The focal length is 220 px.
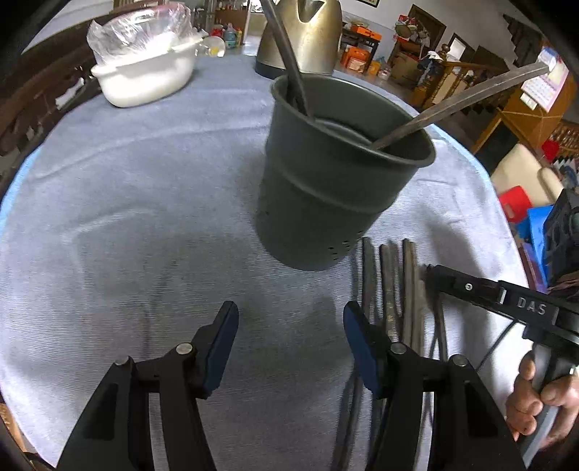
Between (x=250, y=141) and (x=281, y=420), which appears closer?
(x=281, y=420)

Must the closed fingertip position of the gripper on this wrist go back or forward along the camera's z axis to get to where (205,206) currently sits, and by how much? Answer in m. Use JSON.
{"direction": "forward", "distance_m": 0.029}

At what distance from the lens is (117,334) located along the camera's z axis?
0.102 metres

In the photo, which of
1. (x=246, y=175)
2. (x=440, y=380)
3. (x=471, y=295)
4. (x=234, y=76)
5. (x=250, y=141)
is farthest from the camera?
(x=234, y=76)

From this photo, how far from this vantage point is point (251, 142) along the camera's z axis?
208 millimetres

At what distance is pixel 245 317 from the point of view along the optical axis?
0.128 m

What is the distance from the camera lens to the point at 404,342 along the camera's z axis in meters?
0.135

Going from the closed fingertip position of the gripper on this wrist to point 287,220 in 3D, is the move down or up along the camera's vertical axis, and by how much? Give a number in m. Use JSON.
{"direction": "up", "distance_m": 0.050}

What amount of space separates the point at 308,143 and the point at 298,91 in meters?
0.042

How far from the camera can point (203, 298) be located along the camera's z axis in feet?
0.420

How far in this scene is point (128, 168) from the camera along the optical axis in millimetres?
163

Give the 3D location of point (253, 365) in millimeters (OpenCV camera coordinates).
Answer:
(-21, 67, 115)

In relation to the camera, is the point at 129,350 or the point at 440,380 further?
the point at 129,350

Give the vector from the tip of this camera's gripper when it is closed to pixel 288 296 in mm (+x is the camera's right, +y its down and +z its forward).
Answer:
(0, -4, 10)

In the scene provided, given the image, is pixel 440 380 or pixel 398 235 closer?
pixel 440 380

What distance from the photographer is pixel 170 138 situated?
19.2 centimetres

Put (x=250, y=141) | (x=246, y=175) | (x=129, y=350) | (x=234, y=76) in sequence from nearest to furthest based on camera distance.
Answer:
(x=129, y=350) → (x=246, y=175) → (x=250, y=141) → (x=234, y=76)

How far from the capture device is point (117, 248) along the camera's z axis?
0.128 m

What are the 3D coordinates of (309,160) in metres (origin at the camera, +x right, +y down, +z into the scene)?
(0.008, -0.034, 0.081)

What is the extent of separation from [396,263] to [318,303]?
0.081m

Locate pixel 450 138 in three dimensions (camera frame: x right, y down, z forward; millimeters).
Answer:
(391, -267, 382)

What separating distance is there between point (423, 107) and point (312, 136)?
3.295 m

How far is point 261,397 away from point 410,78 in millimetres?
4896

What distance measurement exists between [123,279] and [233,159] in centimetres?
13.9

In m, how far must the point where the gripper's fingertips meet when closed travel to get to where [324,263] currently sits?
0.036

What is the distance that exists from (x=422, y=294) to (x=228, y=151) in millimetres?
219

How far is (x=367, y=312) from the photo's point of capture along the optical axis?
14.2cm
